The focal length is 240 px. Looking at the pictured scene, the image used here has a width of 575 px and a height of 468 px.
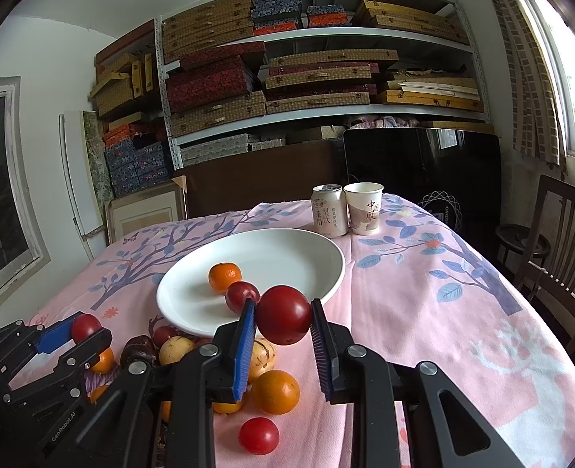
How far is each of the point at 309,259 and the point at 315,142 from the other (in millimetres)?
924

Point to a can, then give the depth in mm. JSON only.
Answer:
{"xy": [329, 211], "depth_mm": 413}

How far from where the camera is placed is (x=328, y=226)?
42.5 centimetres

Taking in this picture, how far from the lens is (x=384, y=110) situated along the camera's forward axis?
3.485 feet

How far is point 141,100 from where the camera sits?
47.42 inches

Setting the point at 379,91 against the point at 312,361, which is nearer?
the point at 312,361

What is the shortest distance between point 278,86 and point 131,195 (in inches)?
42.03

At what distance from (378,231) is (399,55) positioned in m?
1.469

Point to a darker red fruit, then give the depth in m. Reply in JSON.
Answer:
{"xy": [284, 319], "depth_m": 0.107}

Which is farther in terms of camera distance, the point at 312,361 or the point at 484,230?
the point at 484,230

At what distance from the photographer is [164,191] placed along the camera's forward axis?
1.216 meters

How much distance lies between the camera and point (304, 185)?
119.1cm

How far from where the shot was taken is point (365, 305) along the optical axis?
0.836 feet

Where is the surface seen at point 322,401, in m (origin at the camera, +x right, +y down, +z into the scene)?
(0.029, 0.133, 0.156)

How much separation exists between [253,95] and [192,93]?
308 mm

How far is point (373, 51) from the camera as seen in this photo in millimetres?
986

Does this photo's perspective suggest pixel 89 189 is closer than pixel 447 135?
No

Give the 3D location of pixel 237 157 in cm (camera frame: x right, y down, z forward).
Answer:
(-26.1, -40.2, 119.1)

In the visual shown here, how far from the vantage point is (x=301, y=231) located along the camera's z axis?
0.402 m
